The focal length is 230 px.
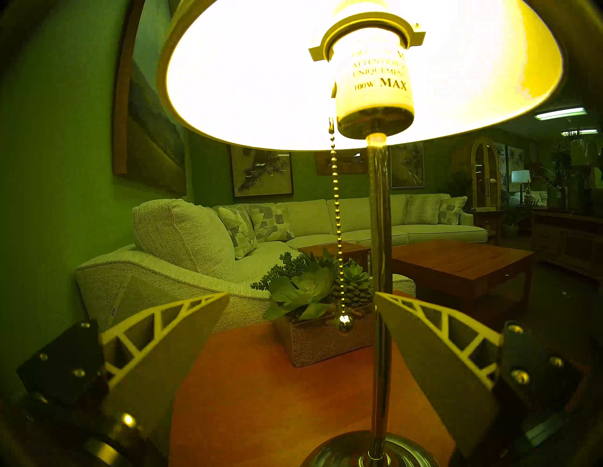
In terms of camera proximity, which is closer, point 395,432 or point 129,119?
point 395,432

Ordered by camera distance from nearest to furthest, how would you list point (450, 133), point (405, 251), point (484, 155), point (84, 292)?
point (450, 133) → point (84, 292) → point (405, 251) → point (484, 155)

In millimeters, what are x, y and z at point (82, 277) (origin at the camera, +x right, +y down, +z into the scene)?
(-497, 102, 438)

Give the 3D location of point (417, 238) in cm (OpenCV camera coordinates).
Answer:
(122.4, 6.8, 233.0)

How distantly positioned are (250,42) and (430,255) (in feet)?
5.954

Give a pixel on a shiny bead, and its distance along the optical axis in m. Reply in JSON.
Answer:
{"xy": [343, 321], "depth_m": 0.146}

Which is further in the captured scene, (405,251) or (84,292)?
(405,251)

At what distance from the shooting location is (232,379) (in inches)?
14.24

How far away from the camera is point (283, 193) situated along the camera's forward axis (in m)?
2.783

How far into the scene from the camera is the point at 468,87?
0.133 metres

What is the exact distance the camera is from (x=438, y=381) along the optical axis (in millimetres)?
67

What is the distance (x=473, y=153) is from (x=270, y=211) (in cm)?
351.9

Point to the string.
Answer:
(338,226)

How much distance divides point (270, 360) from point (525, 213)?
5701mm

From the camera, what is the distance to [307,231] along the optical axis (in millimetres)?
2541

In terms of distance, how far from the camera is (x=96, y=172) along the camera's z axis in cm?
59.7

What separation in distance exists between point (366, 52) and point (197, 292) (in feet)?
1.844

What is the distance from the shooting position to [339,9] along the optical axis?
4.06 inches

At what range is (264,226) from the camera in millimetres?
2270
